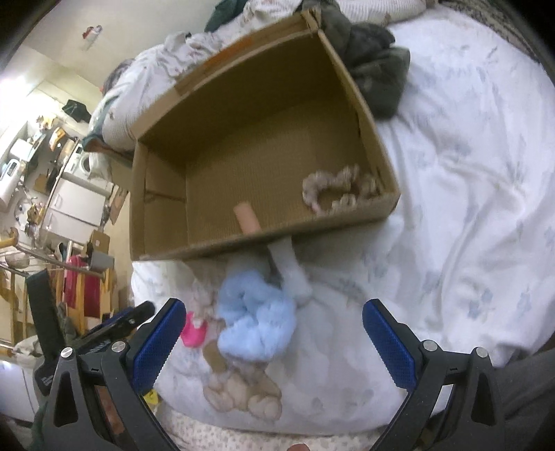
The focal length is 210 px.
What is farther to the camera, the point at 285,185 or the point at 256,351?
the point at 285,185

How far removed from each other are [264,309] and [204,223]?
0.577 ft

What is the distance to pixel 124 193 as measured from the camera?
1.84 m

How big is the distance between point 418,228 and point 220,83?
0.26 m

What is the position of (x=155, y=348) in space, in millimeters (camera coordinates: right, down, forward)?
(-52, 47, 73)

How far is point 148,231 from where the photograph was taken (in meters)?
0.25

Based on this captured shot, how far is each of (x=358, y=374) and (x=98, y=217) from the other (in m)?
2.96

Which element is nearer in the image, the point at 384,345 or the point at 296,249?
the point at 384,345

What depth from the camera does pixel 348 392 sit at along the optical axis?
6.06 inches

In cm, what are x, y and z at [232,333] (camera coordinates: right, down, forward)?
(-3.8, 8.2, 17.3)

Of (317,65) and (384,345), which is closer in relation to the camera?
(384,345)

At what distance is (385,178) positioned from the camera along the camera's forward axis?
125 mm

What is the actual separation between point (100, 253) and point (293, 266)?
1969 mm

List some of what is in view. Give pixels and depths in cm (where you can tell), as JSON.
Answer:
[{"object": "small tan roll", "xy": [246, 219], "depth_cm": 25.2}, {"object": "beige scrunchie", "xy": [336, 188], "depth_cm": 20.9}, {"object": "beige plush", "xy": [243, 392], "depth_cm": 19.7}, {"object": "open cardboard box", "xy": [156, 195], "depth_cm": 27.0}, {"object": "dark green garment", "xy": [374, 65]}, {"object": "pink toy", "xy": [193, 330], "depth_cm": 23.6}]

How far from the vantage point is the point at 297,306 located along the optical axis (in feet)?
0.68

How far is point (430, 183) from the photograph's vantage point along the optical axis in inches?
6.83

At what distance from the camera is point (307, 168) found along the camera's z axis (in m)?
0.23

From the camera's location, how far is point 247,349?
157mm
